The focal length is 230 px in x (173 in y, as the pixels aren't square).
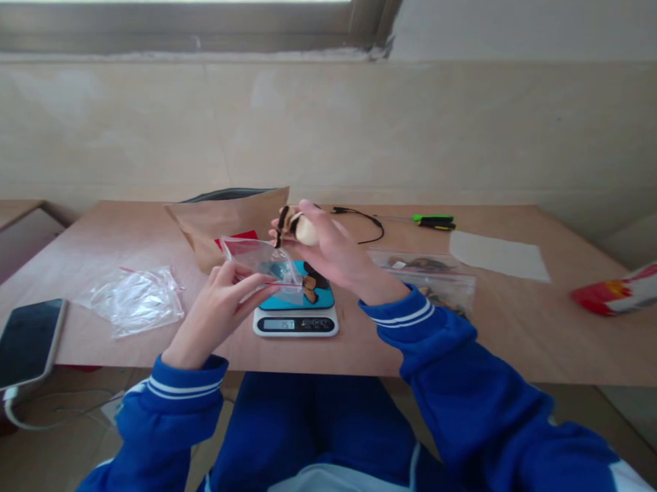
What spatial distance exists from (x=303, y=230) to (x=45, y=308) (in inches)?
18.95

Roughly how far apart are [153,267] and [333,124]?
0.54 m

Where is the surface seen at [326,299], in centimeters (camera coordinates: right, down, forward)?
(-0.6, 11.7, 39.1)

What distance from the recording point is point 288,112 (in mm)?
461

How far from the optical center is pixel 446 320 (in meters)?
0.24

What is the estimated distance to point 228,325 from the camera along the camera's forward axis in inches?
8.90

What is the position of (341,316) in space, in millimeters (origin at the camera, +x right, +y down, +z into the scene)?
(19, 158, 408)

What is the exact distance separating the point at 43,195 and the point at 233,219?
28.28 inches

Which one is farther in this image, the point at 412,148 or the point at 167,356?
the point at 412,148

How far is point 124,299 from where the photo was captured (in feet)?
1.15

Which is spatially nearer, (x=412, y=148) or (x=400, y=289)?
(x=400, y=289)

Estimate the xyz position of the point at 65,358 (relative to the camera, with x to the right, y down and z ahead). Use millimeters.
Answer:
(-381, 221, 272)

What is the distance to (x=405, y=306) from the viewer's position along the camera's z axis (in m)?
0.24

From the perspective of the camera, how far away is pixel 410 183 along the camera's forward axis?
2.016 ft

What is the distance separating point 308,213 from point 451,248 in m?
0.46

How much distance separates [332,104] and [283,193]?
310 mm

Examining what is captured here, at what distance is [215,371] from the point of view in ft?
0.73

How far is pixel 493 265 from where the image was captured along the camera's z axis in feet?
1.82

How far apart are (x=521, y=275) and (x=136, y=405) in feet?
2.17

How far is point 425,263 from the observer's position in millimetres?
468
